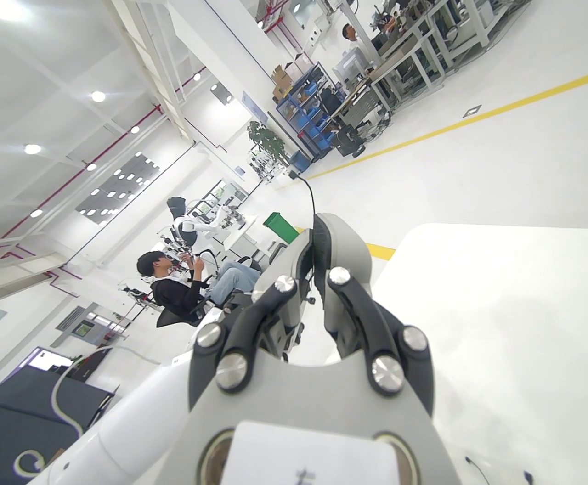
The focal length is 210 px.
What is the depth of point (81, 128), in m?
4.137
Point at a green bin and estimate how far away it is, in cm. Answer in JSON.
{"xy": [276, 222], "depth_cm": 257.2}
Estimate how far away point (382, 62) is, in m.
3.358
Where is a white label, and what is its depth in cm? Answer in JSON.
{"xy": [266, 453], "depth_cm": 4.3}
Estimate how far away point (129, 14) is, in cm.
335.5
